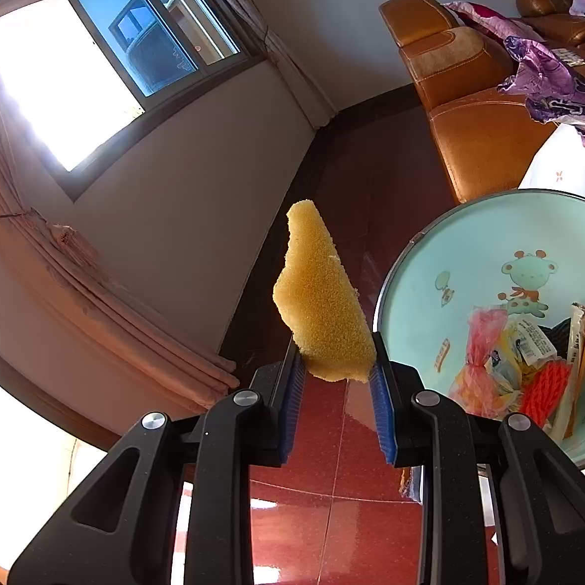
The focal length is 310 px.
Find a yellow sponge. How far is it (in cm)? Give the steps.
Location: (316, 301)
Edges: (281, 315), (349, 283)
Apparent span = √((349 − 281)² + (315 − 283)²) = 75 px
Real span ≈ 2.8 cm
Depth = focal length × real span ÷ apparent span = 310 × 2.8 ÷ 75 = 11.6 cm
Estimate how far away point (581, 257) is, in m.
0.209
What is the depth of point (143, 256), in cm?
86.7
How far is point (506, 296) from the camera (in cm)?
30.6
